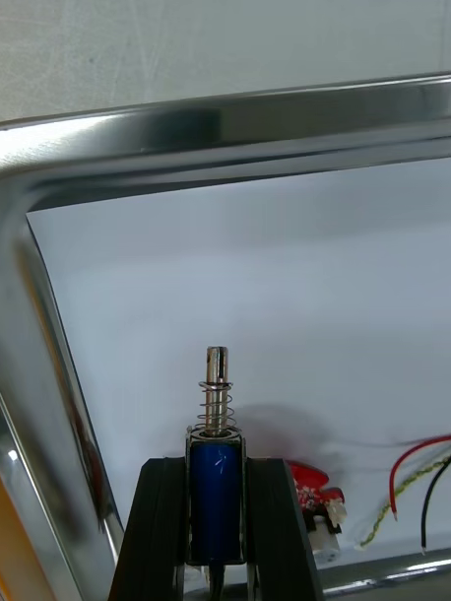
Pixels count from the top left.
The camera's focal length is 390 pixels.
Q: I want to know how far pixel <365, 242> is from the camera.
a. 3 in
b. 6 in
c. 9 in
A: b
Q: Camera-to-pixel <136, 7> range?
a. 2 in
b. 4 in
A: b
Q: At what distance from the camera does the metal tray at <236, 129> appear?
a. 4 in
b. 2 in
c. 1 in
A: a
